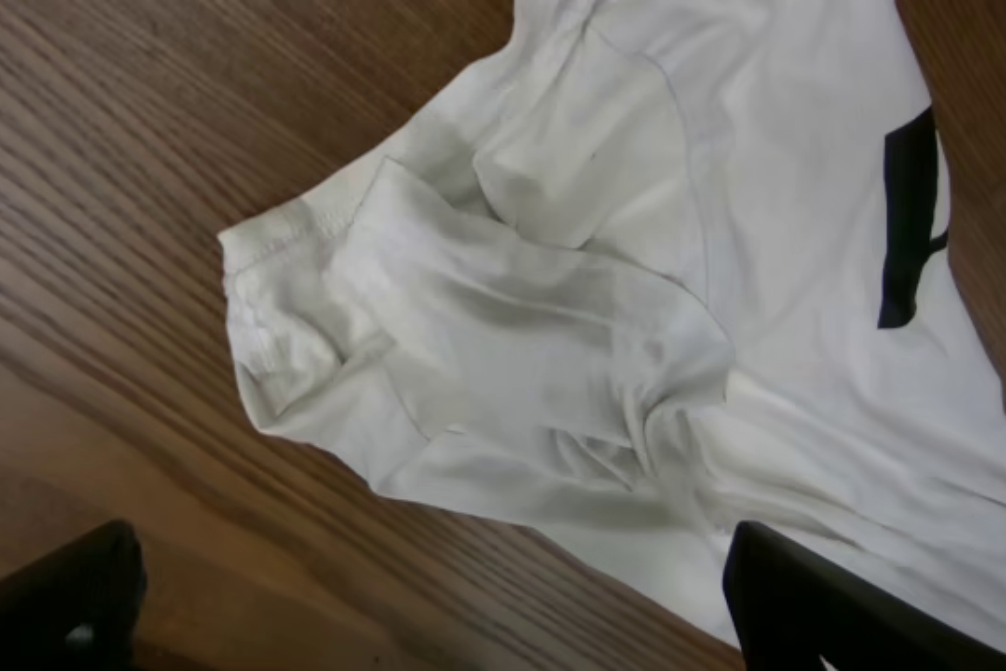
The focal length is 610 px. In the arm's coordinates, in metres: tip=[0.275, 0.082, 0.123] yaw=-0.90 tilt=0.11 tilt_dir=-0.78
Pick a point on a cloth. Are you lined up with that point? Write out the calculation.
Cloth: at (597, 314)
Spot straight below the gripper: (398, 269)
Gap right in the image ≈ 0.077 m
Gap up in the image ≈ -0.020 m
Image right, in the arm's axes = (cos(yaw), sin(yaw)) = (cos(-0.90), sin(-0.90)) = (0.622, -0.783)
Image up, in the arm's axes = (-sin(yaw), cos(yaw)) = (0.783, 0.622)
Move = gap right × image right + gap up × image up = 0.077 × (0.622, -0.783) + (-0.020) × (0.783, 0.622) = (0.032, -0.073) m
New position = tip + move = (0.275, 0.082) + (0.032, -0.073) = (0.307, 0.009) m
Distance to move = √(0.032² + (-0.073)²) = 0.080 m
Lined up (within 0.02 m)? 0.080 ≥ 0.02, so no
